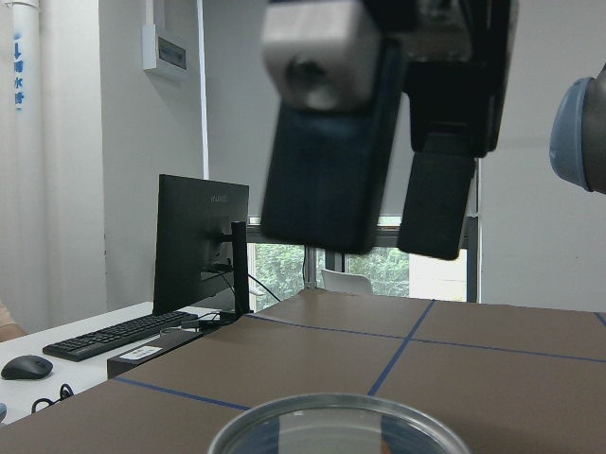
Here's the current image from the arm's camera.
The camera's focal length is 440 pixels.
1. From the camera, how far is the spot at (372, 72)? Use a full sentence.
The estimated depth of the spot at (372, 72) from the camera is 7.9 centimeters.
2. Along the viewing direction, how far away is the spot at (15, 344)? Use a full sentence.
The camera sees the spot at (15, 344) at a depth of 117.9 centimeters.
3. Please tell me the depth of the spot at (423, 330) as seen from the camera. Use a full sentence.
The camera sees the spot at (423, 330) at a depth of 96.6 centimeters.
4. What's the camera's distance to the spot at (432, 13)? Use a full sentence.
The spot at (432, 13) appears at a camera distance of 10.2 centimeters.
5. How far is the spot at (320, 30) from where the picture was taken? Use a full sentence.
From the look of it, the spot at (320, 30) is 6.9 centimeters from the camera.
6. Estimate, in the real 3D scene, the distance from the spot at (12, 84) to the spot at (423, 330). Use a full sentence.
The estimated distance from the spot at (423, 330) to the spot at (12, 84) is 230.2 centimeters.
